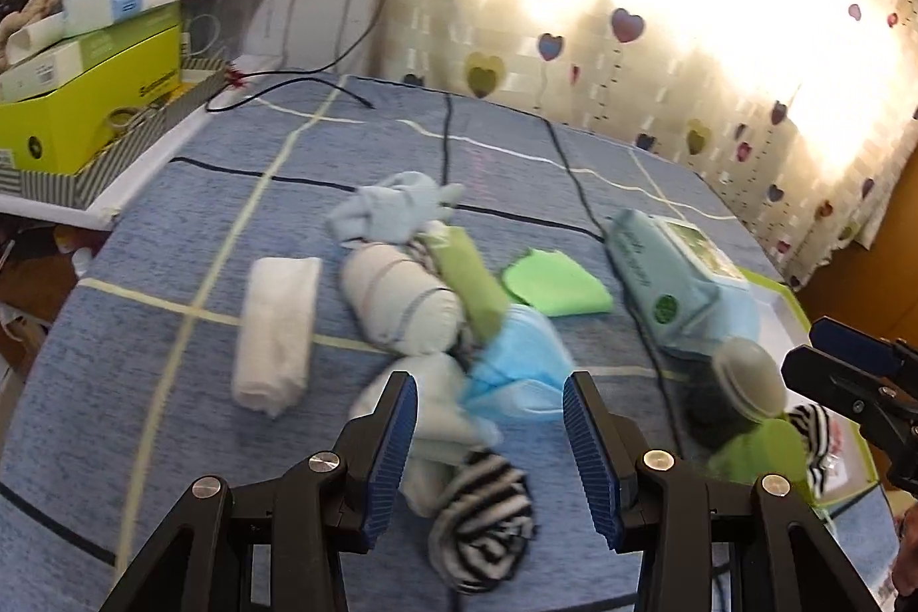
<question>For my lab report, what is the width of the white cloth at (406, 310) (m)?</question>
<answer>about 0.049 metres</answer>
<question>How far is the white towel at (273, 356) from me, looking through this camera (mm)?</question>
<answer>about 184 millimetres</answer>
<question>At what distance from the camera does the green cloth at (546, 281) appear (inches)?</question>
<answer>about 12.0 inches</answer>
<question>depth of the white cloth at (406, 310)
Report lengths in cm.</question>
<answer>about 20.3 centimetres</answer>
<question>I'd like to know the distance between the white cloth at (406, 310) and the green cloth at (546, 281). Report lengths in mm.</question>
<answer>about 133 millimetres</answer>
